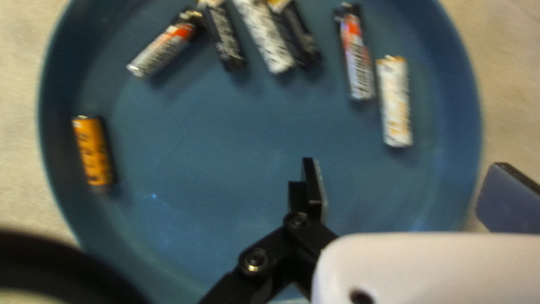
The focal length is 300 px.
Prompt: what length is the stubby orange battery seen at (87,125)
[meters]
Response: 0.048 m

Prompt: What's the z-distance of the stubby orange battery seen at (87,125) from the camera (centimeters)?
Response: 17.8 cm

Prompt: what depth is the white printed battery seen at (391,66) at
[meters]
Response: 0.161 m

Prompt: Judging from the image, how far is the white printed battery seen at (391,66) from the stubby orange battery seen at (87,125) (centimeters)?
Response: 17.8 cm

